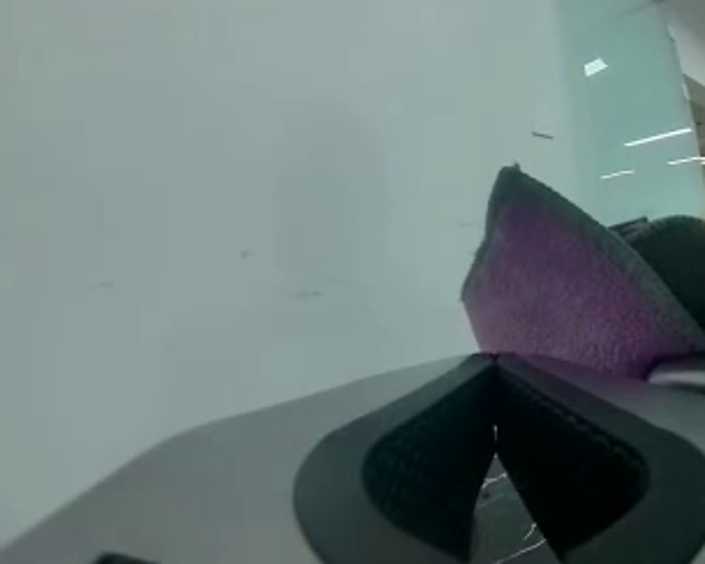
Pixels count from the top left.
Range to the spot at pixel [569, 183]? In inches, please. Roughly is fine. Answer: About 34 in.
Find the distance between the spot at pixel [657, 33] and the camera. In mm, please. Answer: Looks like 913 mm.
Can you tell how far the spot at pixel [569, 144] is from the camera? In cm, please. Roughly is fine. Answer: Somewhere near 86 cm.
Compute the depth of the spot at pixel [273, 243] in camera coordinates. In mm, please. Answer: Close to 736 mm.
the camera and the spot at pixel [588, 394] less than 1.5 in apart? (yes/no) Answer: No.
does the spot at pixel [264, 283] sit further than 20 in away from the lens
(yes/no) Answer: Yes.
